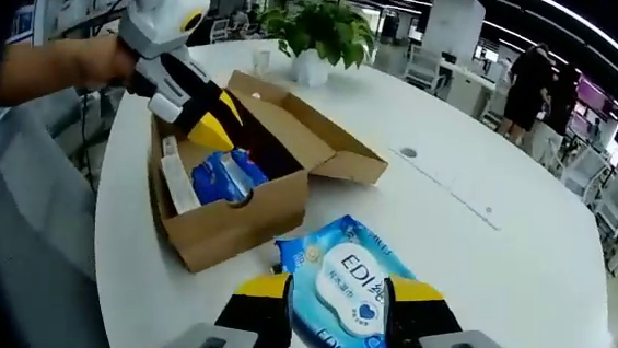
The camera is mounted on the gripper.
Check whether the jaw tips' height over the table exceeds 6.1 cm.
yes
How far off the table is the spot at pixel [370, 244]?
3.6 cm
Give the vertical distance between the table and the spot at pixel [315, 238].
4.2 cm
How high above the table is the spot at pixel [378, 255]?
3.5 cm
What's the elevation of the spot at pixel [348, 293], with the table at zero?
3.4 cm
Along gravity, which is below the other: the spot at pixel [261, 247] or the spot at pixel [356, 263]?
the spot at pixel [261, 247]
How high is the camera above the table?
23.9 cm
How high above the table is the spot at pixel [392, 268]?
3.6 cm
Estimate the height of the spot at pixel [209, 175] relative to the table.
4.1 cm
